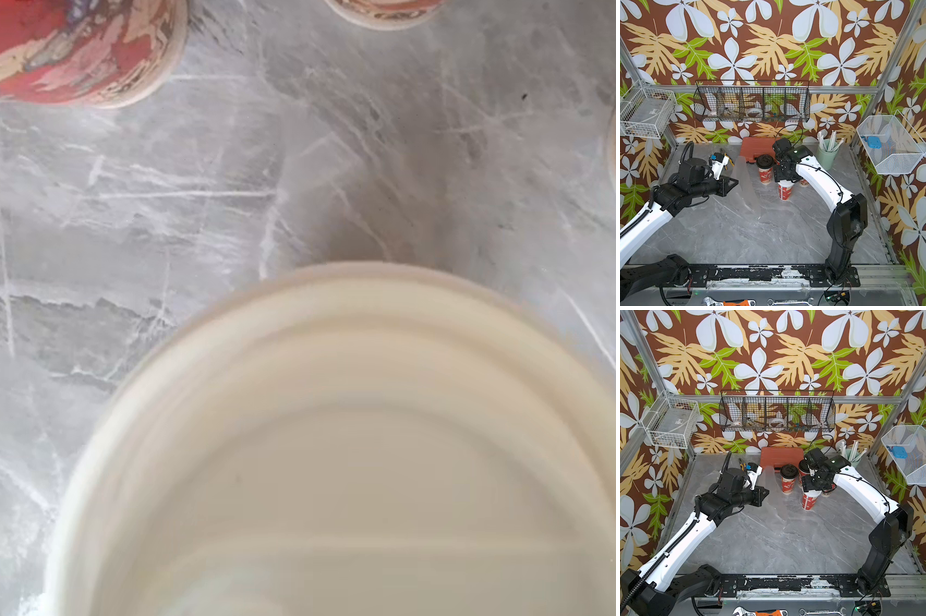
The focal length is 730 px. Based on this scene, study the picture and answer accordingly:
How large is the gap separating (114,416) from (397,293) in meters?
0.041

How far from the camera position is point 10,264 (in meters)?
0.272

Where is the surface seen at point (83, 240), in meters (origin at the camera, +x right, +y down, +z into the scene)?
(-0.081, -0.024, 0.270)

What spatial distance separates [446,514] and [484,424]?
1.1 cm

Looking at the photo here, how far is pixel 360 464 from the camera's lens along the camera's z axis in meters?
0.090

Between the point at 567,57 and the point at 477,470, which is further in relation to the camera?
the point at 567,57

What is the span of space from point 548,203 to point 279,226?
0.098 m

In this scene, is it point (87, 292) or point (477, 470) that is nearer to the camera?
point (477, 470)

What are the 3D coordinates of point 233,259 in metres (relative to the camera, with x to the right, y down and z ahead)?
(-0.026, -0.017, 0.268)

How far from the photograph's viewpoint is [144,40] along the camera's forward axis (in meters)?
0.206

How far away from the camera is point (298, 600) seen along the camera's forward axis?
90 millimetres

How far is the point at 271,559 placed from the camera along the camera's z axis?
90 mm

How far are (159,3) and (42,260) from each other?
0.107 metres

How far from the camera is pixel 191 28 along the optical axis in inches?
10.13

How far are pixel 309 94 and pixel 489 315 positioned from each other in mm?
179

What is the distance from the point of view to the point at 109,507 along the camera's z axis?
0.099 meters

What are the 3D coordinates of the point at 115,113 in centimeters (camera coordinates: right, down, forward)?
(-6.8, -6.5, 26.3)

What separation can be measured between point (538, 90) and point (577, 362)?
0.183m

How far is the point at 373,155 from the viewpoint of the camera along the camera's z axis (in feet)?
0.856

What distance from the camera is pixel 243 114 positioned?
26.1 centimetres
